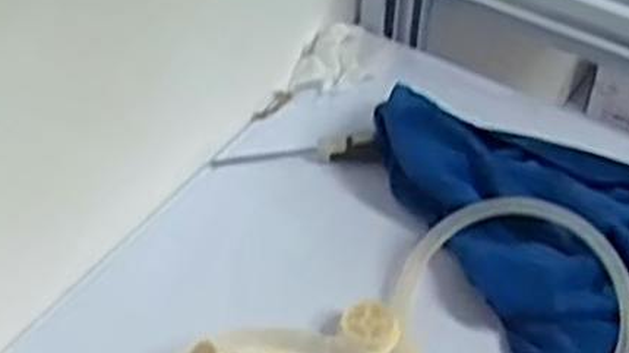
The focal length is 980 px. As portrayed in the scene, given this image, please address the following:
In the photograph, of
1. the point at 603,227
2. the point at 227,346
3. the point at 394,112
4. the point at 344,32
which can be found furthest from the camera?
the point at 344,32

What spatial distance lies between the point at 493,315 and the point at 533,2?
380mm

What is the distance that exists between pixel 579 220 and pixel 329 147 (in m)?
0.255

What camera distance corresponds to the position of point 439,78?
101.6 centimetres

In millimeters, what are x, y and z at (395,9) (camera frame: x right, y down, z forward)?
(92, -188, 1112)

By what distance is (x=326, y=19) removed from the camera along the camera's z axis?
1.067 metres

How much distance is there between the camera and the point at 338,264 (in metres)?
0.871

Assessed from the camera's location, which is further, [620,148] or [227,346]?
[620,148]

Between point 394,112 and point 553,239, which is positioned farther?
point 394,112

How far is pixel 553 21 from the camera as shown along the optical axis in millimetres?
1025

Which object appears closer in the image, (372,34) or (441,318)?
(441,318)

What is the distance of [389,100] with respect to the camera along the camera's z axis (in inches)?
36.11

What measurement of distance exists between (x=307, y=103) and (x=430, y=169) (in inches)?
7.40

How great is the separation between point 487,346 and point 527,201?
12.3 centimetres

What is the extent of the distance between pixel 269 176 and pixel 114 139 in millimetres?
210

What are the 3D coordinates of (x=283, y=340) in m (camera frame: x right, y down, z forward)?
(-0.024, 0.125, 0.755)

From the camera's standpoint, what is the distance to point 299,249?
2.898 feet

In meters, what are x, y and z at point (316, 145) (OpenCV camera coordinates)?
(0.002, -0.030, 0.945)

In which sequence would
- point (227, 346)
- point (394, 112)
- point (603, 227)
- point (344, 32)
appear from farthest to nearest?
point (344, 32)
point (394, 112)
point (603, 227)
point (227, 346)

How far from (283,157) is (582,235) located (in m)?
0.292

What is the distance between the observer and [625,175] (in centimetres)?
90.2

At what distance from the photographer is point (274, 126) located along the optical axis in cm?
97.0

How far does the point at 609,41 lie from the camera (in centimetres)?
102.1
